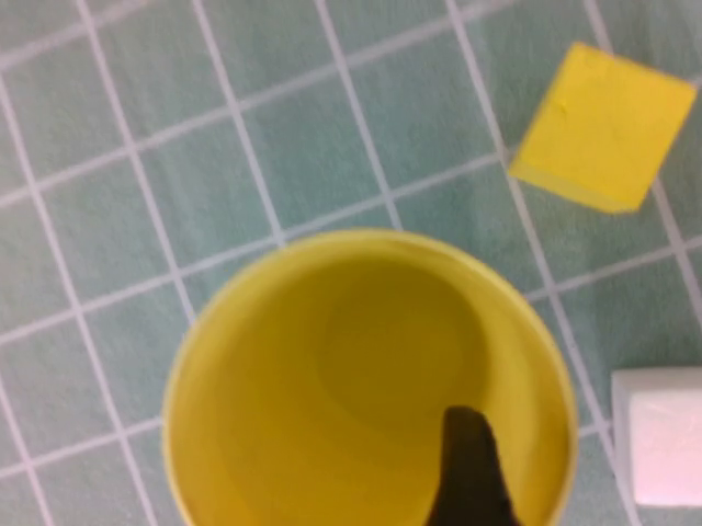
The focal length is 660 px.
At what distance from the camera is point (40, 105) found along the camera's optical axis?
0.859ft

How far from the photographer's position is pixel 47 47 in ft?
0.85

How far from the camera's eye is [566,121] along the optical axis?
191 mm

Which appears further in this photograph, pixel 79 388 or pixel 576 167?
pixel 79 388

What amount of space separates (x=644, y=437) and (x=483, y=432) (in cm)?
12.8

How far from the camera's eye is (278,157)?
0.25 metres

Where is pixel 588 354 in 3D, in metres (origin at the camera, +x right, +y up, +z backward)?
(0.088, -0.029, -0.240)

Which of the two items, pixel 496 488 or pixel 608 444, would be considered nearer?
pixel 496 488

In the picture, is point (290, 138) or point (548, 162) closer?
point (548, 162)

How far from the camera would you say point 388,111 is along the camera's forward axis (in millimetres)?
244

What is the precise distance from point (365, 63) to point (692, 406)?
159 mm

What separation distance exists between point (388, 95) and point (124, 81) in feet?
0.33

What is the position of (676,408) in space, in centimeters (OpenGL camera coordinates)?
(10.2, -4.2, -20.4)

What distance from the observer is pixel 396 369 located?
22.8 cm

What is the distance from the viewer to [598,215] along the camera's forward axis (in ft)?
0.77

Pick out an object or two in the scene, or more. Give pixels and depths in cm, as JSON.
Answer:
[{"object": "white cube", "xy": [658, 450], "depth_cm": 20.4}, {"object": "yellow cube", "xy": [601, 127], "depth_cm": 18.9}, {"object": "yellow cup", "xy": [329, 373], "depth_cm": 22.7}]

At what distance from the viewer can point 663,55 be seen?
0.23 metres

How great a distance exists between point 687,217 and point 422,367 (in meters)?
0.11
